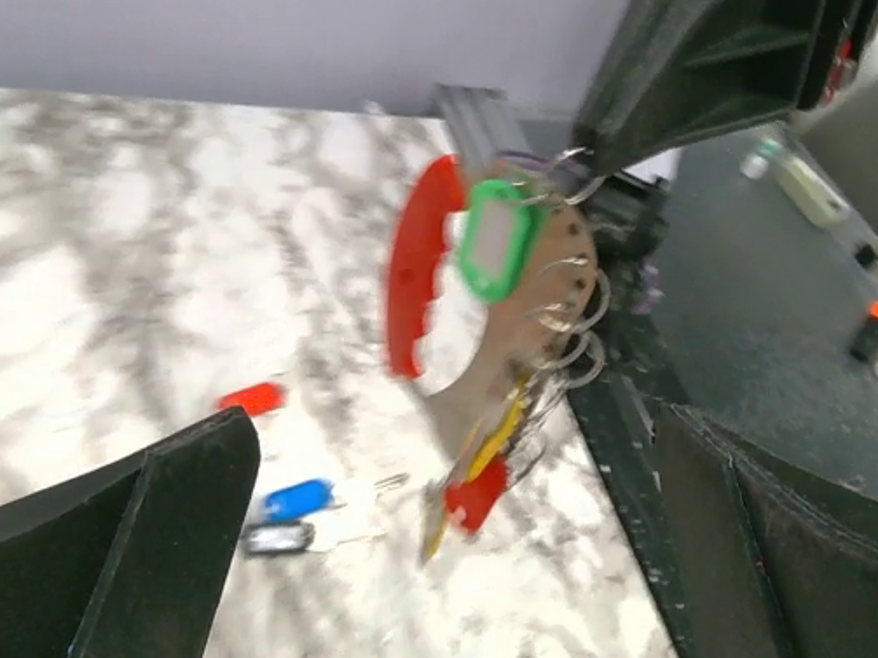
### When painting this scene from back to front, would the green key located at (503, 227) be painted before the red key located at (259, 398)?
no

### Someone sees this photo reflected in a mirror. Which half, right or left, should they look at to find the red key located at (259, 398)?
right

### Looking from the camera, on which side of the red key located at (259, 398) would you fail to find the green key located at (503, 227), left or right?
left

### If the true camera distance of the green key located at (503, 227) were mistakenly recorded as the distance of the red key located at (259, 398), would the recorded value for the red key located at (259, 398) be too high or too low?
too low

